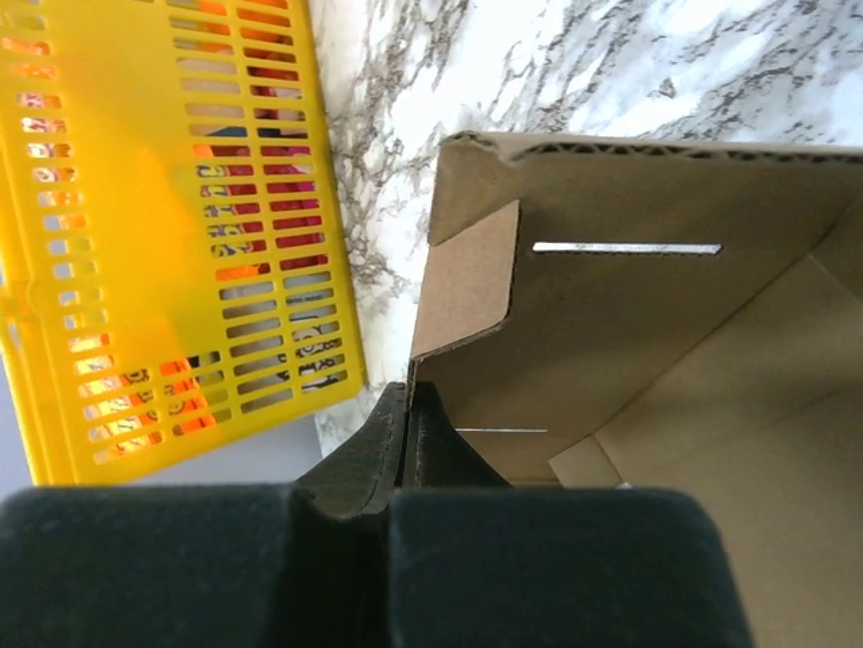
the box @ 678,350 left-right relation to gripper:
Right.
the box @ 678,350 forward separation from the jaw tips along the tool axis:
0.8 in.
